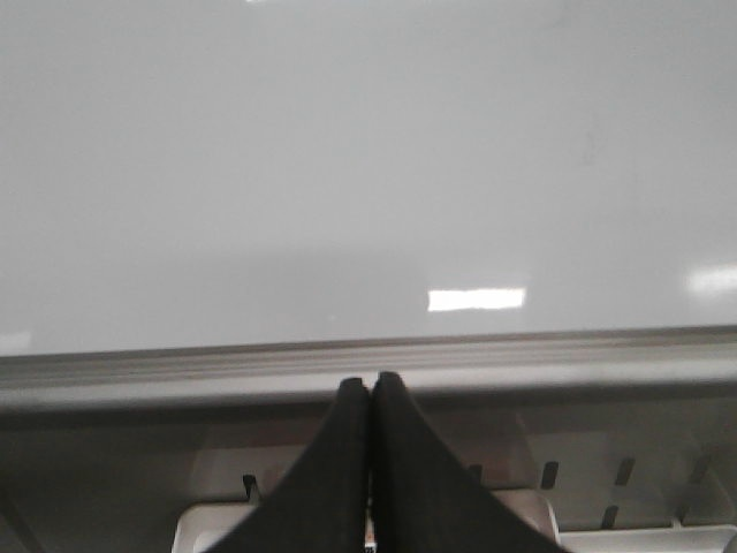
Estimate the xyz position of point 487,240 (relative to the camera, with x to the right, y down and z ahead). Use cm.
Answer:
(4.1, -0.9, 19.9)

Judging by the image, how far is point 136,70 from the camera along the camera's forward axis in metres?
0.206

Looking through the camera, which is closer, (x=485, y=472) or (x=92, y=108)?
(x=92, y=108)

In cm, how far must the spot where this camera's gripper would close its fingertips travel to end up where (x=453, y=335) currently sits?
8.6

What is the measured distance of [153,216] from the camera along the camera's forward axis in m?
0.204

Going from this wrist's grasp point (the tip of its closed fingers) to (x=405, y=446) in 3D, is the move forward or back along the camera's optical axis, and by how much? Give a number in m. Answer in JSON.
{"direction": "back", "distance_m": 0.032}

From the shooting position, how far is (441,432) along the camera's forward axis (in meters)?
0.255

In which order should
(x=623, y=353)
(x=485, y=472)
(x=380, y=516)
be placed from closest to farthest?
(x=380, y=516) < (x=623, y=353) < (x=485, y=472)

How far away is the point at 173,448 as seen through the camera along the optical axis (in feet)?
0.828

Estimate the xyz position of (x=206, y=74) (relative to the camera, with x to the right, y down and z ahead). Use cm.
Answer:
(-6.0, -6.9, 20.5)

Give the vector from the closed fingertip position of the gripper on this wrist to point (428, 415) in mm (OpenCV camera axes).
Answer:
(21, 25, 97)

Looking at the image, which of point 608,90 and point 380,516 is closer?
point 380,516

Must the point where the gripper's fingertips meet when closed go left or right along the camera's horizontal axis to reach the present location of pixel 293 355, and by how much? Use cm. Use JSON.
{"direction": "left", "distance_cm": 2.9}

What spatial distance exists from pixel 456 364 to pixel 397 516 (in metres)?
0.131

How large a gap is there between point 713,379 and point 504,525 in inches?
6.38

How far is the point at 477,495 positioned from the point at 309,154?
152 mm

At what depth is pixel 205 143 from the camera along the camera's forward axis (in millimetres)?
204

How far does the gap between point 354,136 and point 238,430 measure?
12.3 cm

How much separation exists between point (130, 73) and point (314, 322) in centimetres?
11.2

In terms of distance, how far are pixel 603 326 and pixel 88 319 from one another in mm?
182

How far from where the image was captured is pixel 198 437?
234mm

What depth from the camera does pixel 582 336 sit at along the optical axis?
0.196m

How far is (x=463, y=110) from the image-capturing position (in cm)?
20.2

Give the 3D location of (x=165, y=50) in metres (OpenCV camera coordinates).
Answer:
(-0.075, -0.078, 0.206)

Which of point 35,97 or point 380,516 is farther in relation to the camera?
point 35,97

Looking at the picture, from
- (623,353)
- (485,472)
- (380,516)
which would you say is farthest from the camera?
(485,472)

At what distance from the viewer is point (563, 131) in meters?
0.200
